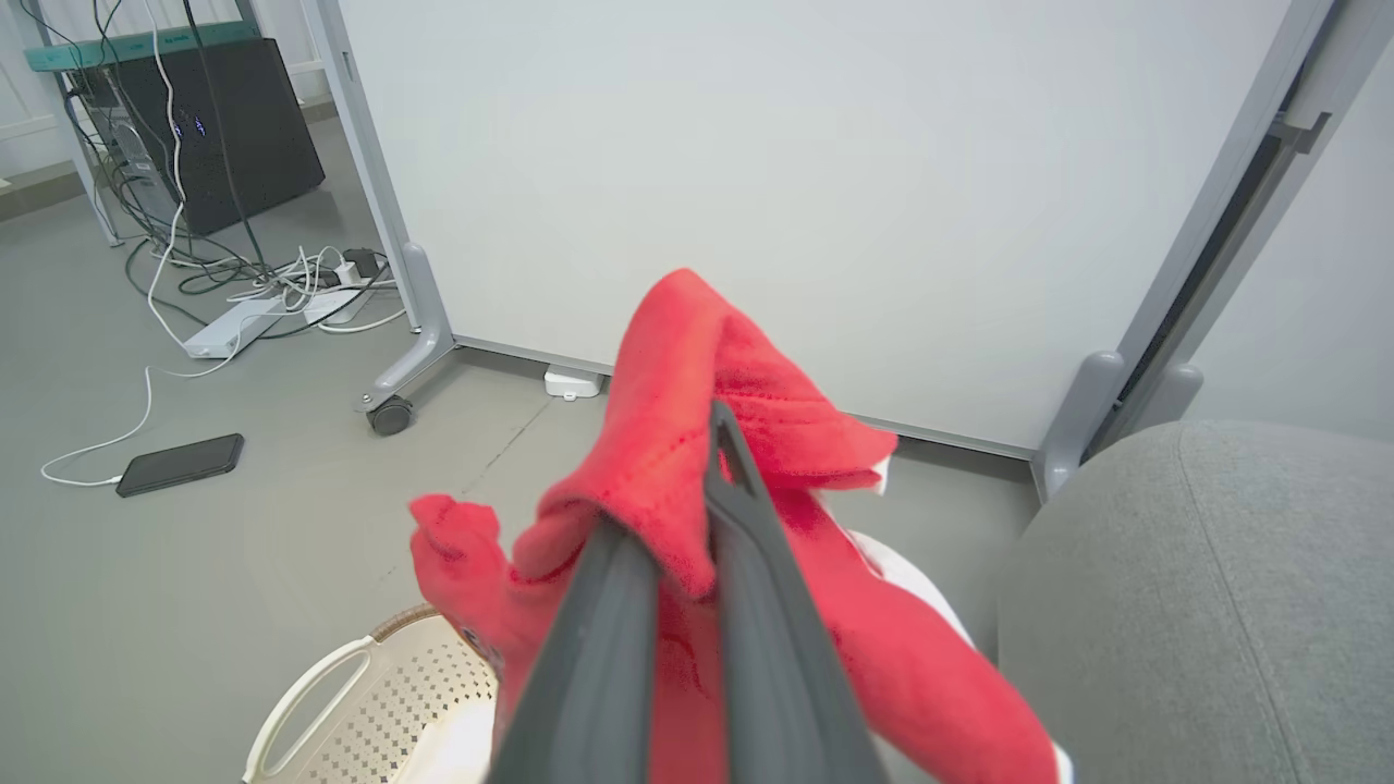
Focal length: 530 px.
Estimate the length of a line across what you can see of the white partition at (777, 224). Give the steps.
Actual size: about 96.4 cm
Opposite edges: (406, 224), (1182, 224)
Size in pixels = 1182 - 406 = 776 px
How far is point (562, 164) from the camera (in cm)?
66.2
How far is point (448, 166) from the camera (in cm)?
71.9
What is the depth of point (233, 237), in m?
1.502
